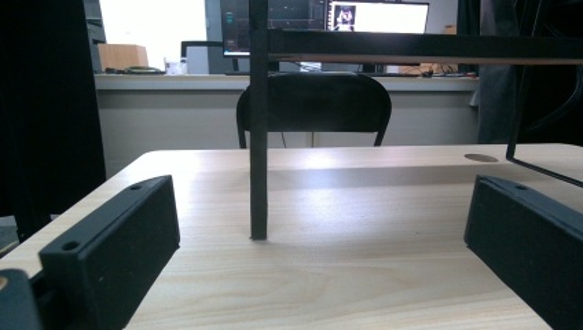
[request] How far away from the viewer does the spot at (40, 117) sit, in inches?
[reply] 40.5 inches
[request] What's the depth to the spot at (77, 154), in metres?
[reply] 1.095 metres
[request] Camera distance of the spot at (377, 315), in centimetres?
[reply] 19.5 centimetres
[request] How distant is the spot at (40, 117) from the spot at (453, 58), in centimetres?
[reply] 126.9 centimetres
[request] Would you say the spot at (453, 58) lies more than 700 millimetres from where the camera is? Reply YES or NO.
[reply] NO
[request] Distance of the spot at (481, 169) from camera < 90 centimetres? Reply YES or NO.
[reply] YES
